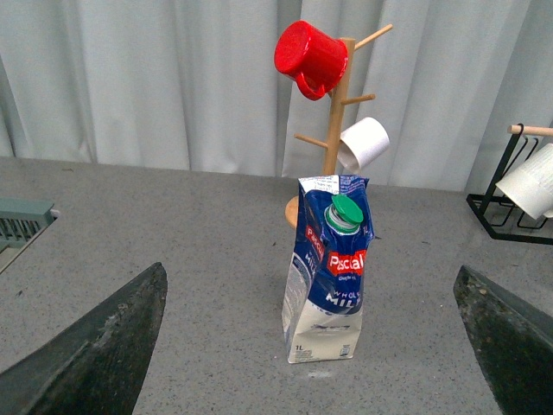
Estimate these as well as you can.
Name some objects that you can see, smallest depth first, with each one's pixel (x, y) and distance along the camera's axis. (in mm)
blue and white milk carton: [321, 314], 318 mm
red mug: [317, 61], 419 mm
wooden mug tree: [340, 100], 490 mm
paper towel roll: [363, 142], 530 mm
white mug: [530, 186], 533 mm
black wire rack: [503, 220], 637 mm

